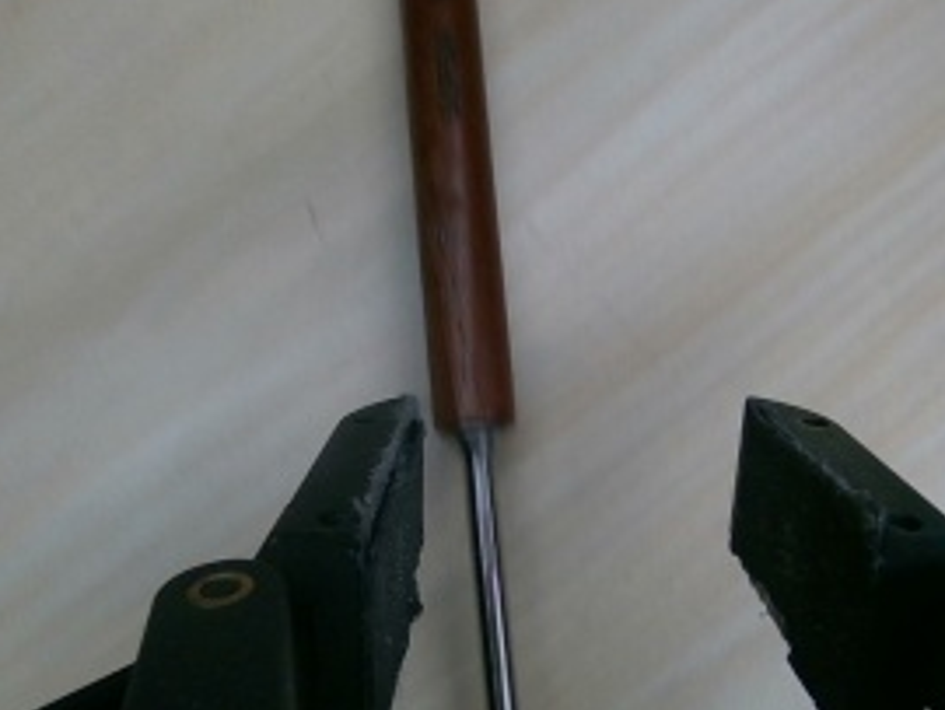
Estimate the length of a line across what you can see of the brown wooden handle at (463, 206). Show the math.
Actual size ≈ 1.6 cm
Edges: (418, 211), (495, 204)
Size in the image = √((495 - 418)² + (211 - 204)²) = 77 px
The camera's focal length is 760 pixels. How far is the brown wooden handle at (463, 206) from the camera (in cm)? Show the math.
Depth = focal length × actual size / size in the image = 760 × 1.6 / 77 = 15.8 cm
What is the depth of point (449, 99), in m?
0.161
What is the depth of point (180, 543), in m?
0.162
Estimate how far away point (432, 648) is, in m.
0.159
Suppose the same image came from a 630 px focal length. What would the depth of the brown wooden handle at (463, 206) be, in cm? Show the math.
Depth = focal length × actual size / size in the image = 630 × 1.6 / 77 = 13.1 cm
